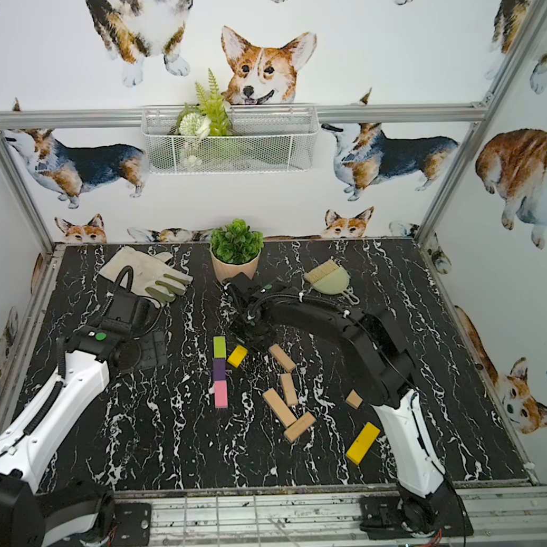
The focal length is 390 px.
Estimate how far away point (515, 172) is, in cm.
90.2
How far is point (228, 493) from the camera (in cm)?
80.8
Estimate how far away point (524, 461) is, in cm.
87.0
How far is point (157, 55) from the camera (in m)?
0.859
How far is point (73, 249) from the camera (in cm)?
124.3
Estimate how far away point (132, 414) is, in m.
0.893
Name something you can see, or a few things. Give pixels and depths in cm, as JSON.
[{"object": "pink block", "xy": [220, 390], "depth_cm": 92.1}, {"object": "large yellow block", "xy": [367, 435], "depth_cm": 85.7}, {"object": "fern and white flower", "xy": [208, 116], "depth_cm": 83.4}, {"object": "green artificial potted plant", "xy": [237, 242], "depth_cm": 102.8}]
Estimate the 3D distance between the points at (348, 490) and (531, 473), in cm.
41.4
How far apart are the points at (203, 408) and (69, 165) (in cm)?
71.9
